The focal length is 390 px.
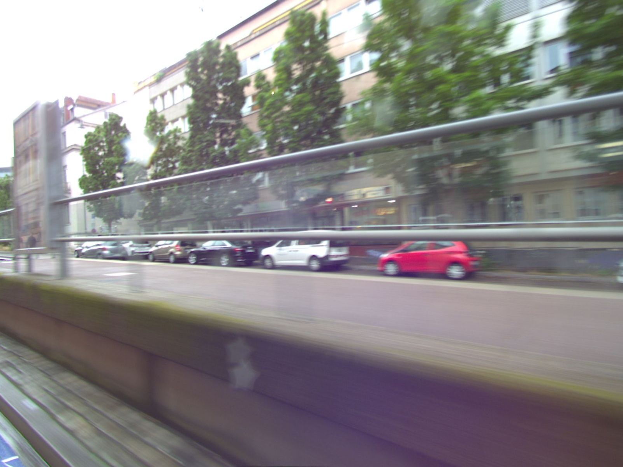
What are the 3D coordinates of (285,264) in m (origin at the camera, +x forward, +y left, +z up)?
(17.88, 1.22, -1.38)

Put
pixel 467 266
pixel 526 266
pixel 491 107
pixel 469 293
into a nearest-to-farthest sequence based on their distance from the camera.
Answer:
1. pixel 491 107
2. pixel 469 293
3. pixel 467 266
4. pixel 526 266

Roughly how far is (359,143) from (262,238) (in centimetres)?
78

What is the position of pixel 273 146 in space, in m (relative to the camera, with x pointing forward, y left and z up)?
(2.15, 0.21, 0.47)

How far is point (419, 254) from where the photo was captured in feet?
46.6

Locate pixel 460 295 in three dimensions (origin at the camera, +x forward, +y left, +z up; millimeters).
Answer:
(8799, -3276, -1328)

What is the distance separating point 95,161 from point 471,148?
102 feet

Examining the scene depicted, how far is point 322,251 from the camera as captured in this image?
1669 cm

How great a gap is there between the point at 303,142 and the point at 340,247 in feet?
50.4

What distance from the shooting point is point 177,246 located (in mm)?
23416

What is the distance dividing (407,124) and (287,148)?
599 mm

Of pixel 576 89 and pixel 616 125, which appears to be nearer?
pixel 576 89

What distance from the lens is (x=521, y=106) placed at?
1.44 meters

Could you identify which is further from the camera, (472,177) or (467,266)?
(472,177)

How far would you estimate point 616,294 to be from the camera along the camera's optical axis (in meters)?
2.68

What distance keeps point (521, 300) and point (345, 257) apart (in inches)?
383

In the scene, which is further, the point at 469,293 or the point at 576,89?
the point at 469,293

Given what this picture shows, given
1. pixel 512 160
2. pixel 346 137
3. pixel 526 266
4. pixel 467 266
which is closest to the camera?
pixel 346 137

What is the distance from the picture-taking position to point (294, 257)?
17.6 m

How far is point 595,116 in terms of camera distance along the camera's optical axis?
1328 mm

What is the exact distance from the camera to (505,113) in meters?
1.46

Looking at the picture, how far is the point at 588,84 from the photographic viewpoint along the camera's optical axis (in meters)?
1.34

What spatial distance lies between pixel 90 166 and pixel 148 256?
14809 millimetres
